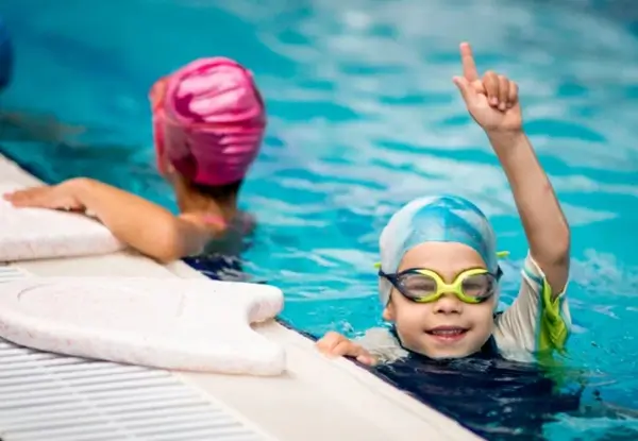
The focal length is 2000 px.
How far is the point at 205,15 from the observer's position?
1540 cm

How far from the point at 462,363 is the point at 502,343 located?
29cm

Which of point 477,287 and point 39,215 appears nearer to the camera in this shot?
point 477,287

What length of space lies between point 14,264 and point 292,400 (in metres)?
1.94

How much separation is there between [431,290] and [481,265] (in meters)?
0.19

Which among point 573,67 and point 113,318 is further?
point 573,67

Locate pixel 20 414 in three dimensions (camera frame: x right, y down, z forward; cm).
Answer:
(-71, 46, 473)

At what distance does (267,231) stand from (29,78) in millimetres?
5006

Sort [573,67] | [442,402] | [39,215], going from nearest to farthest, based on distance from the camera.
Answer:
[442,402], [39,215], [573,67]

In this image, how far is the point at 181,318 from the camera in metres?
5.58

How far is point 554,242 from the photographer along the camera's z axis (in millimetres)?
5863

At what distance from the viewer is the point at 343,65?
13651 millimetres

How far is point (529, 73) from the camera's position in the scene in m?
13.1

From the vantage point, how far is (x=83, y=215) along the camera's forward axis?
7.35 meters

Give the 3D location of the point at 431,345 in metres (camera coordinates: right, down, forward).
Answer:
(0.34, 0.38, 6.00)

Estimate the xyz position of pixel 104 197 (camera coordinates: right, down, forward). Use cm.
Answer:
(-79, -9, 733)

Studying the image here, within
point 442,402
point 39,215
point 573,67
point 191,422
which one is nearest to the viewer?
point 191,422

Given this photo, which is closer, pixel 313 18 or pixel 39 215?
pixel 39 215

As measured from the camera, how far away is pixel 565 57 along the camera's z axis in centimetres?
1343

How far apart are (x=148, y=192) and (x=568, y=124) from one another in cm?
280

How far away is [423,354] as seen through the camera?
6.08 meters

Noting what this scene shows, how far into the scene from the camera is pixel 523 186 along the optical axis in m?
5.81

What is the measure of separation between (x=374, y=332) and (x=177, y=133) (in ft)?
5.95
